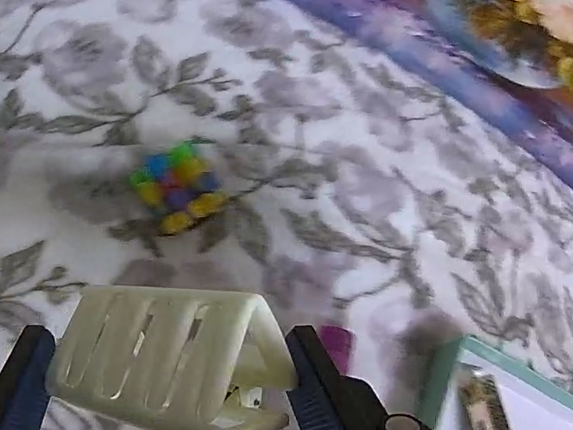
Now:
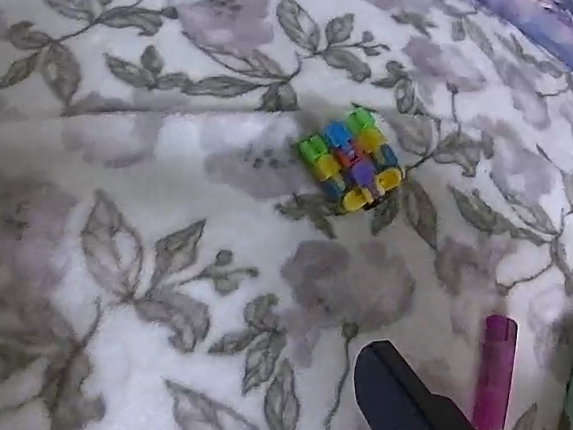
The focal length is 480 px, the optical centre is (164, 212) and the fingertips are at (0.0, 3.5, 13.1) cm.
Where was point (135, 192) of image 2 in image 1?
out of view
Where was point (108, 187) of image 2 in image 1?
out of view
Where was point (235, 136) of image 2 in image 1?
[75, 169]
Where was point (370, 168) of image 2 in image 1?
[186, 195]
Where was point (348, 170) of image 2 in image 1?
[167, 197]
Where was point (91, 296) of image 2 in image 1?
out of view
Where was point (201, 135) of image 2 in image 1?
[47, 168]
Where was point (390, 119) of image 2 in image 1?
[224, 149]
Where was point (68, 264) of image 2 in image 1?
out of view
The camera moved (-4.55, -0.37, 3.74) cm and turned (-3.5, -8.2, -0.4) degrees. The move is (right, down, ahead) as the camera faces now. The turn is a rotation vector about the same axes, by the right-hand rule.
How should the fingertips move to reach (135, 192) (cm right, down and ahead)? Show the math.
Same point in image 1: out of view, so can't triangulate
Depth ≈ 21.8 cm
Right of the camera = (x - centre x) × depth / focal length = (135 - 164) × 21.8 / 480 = -1.3 cm
Down from the camera = (y - centre y) × depth / focal length = (192 - 212) × 21.8 / 480 = -0.9 cm
From the fingertips = (right, down, depth) - fingertips = (-1.3, -0.9, 21.8) - (0.0, 3.5, 13.1) = (-1.3, -4.4, 8.7) cm
If I closed now, would that point be between the fingertips? no
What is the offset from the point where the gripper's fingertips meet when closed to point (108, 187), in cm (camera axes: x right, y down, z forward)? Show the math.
Same point in image 1: out of view, so can't triangulate
Depth ≈ 21.8 cm
Right of the camera = (x - centre x) × depth / focal length = (108 - 164) × 21.8 / 480 = -2.5 cm
Down from the camera = (y - centre y) × depth / focal length = (187 - 212) × 21.8 / 480 = -1.1 cm
From the fingertips = (right, down, depth) - fingertips = (-2.5, -1.1, 21.8) - (0.0, 3.5, 13.1) = (-2.5, -4.6, 8.7) cm
If I closed now, would that point be between the fingertips? no
